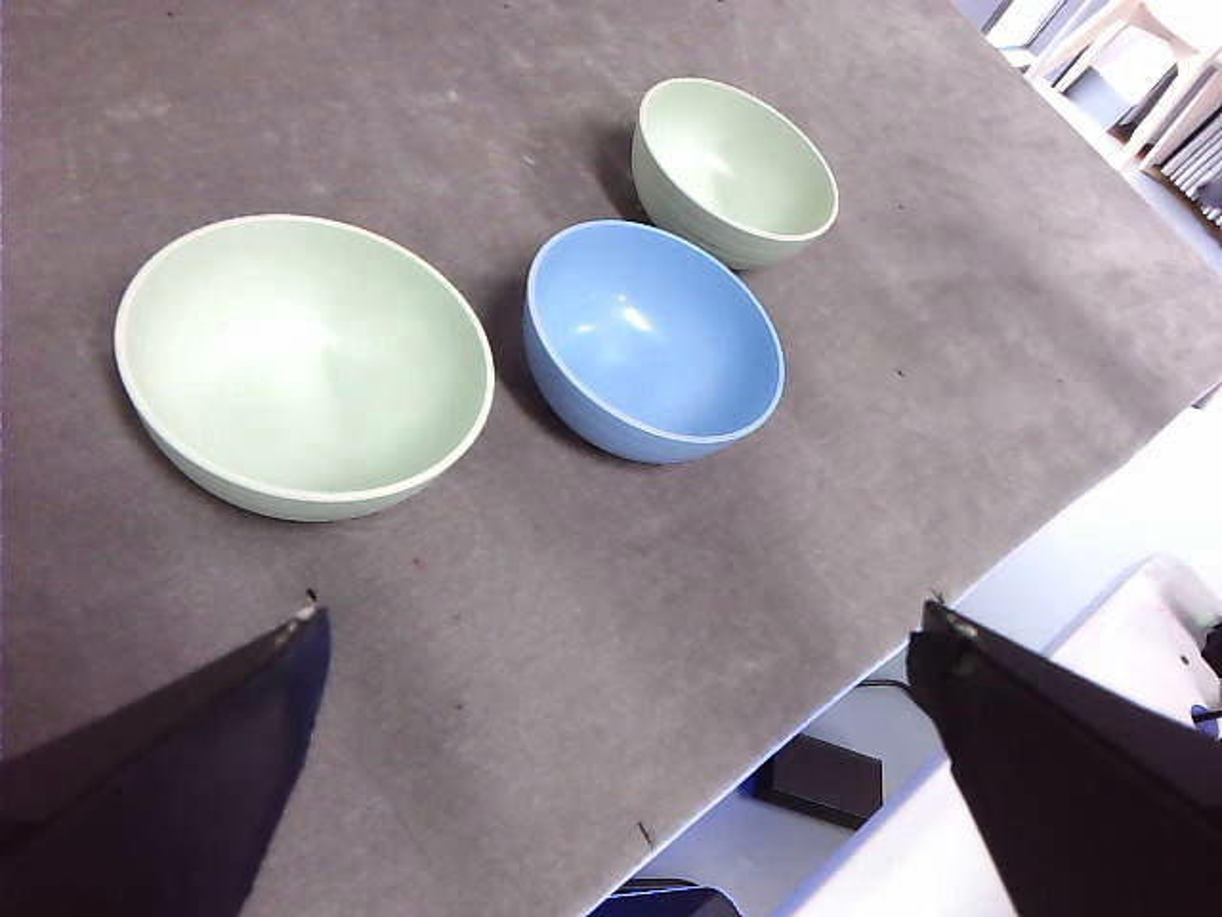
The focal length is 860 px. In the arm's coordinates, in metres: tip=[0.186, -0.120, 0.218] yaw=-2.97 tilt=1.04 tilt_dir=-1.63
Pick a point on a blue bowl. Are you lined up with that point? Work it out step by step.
Blue bowl: pixel (655, 354)
Going straight down, the gripper lands at: (397, 895)
Gap right in the picture ≈ 0.097 m
Gap up in the picture ≈ 0.271 m
Picture right, in the arm's axes = (cos(yaw), sin(yaw)) = (cos(-2.97), sin(-2.97)) = (-0.985, -0.171)
Picture up, in the arm's axes = (-sin(yaw), cos(yaw)) = (0.171, -0.985)
Move = gap right * picture right + gap up * picture up = 0.097 * (-0.985, -0.171) + 0.271 * (0.171, -0.985) = (-0.049, -0.284) m
New position = tip + move = (0.186, -0.120) + (-0.049, -0.284) = (0.137, -0.404) m
Length of the move = sqrt((-0.049)^2 + (-0.284)^2) = 0.288 m
Lined up (within 0.02 m)? 0.288 >= 0.02, so no
